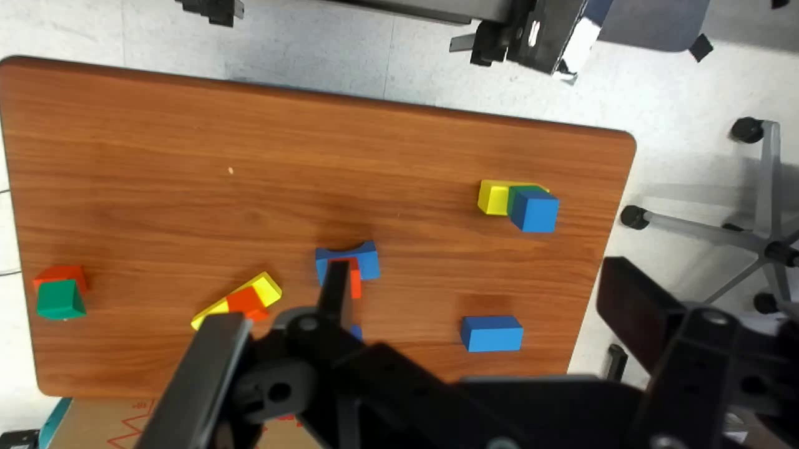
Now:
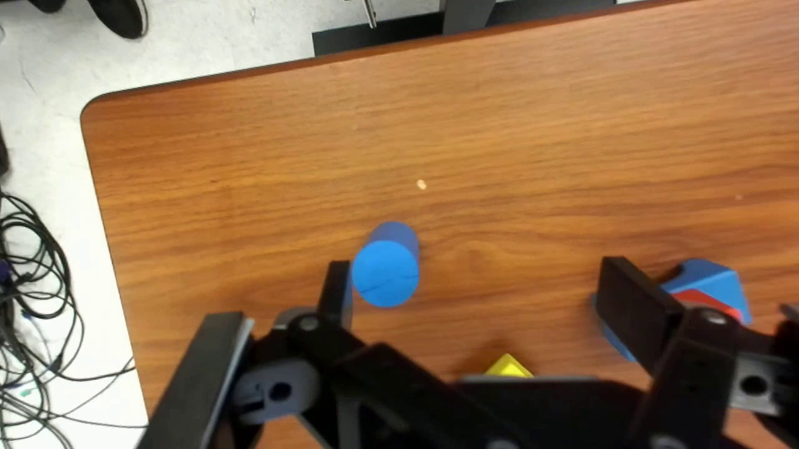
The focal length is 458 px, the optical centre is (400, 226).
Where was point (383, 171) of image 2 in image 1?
[208, 158]
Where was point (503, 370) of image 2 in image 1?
[259, 280]
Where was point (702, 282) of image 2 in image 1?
[363, 253]
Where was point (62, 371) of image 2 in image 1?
out of view
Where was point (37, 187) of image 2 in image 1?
out of view
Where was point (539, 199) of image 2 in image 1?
[296, 194]
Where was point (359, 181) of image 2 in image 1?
[192, 159]
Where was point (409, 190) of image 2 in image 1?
[222, 172]
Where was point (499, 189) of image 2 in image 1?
[275, 183]
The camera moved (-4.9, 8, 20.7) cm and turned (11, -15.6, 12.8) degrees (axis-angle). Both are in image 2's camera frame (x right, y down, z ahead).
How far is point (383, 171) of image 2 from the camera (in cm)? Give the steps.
Same point in image 1: (208, 158)
Lens distortion: small
With the camera's turn undone = (208, 158) rotated by (-11, 15.6, -12.8) degrees = (342, 276)
Shift in y = 276 - 171 = 105 px
Pixels from centre = 276 - 226 = 50 px
Depth = (focal length × move down - pixels from centre × move ahead) / shift = (458 × 8 - 50 × 20.7) / 105 = (3664 - 1035) / 105 = 2629 / 105 = 25.0 cm
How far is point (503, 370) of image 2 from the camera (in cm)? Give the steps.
Same point in image 1: (259, 280)
Lens distortion: small
With the camera's turn undone = (259, 280) rotated by (-11, 15.6, -12.8) degrees = (409, 385)
Shift in x = 409 - 503 = -94 px
Pixels from centre = 409 - 400 = 9 px
Depth = (focal length × move right - pixels from centre × move ahead) / shift = (458 × (-4.9) - 9 × 20.7) / (-94) = (-2244.2 - 186.3) / (-94) = -2430.5 / (-94) = 25.9 cm
